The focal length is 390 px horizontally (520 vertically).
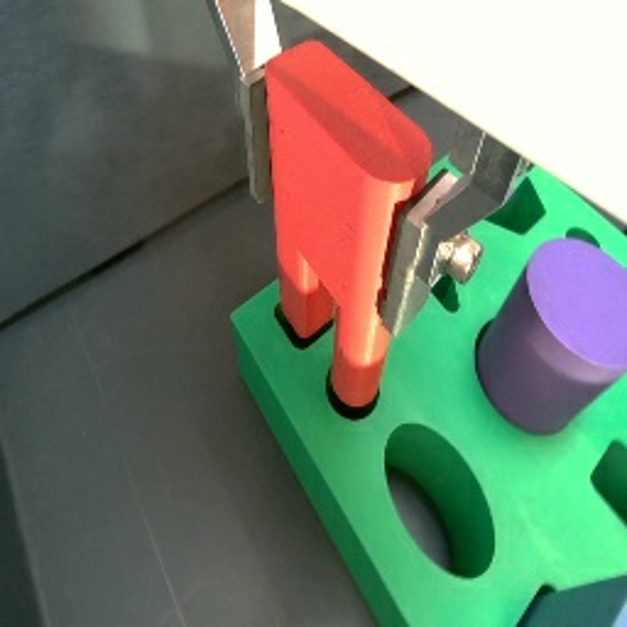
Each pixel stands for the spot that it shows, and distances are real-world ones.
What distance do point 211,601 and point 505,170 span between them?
19.2 cm

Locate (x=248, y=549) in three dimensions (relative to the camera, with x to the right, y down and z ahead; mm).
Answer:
(-31, 93, 202)

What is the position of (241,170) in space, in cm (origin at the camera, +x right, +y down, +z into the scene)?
(-5.3, -8.9, 31.2)

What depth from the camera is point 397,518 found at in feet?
0.54

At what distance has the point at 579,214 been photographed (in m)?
0.25

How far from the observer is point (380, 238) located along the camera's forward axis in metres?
0.12

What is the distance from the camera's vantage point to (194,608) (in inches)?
7.45

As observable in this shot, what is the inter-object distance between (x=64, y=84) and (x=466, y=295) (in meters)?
0.27

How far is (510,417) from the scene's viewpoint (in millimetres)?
182

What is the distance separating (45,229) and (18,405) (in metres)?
0.09

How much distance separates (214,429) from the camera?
0.753 feet

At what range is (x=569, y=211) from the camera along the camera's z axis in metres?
0.25

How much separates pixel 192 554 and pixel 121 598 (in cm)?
3.6

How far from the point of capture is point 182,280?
0.909 feet

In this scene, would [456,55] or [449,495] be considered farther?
[449,495]

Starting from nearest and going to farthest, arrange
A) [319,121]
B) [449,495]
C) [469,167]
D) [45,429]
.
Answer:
[469,167] < [319,121] < [449,495] < [45,429]

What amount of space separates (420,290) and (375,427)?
7.3 centimetres

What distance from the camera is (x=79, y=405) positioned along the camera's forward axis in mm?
233

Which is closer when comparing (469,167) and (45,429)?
(469,167)

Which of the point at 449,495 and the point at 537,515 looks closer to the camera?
the point at 537,515

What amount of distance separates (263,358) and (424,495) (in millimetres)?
111

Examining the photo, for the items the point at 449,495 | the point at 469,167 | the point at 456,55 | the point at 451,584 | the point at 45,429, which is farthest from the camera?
the point at 45,429

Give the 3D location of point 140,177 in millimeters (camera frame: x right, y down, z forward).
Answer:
(-121, -76, 278)
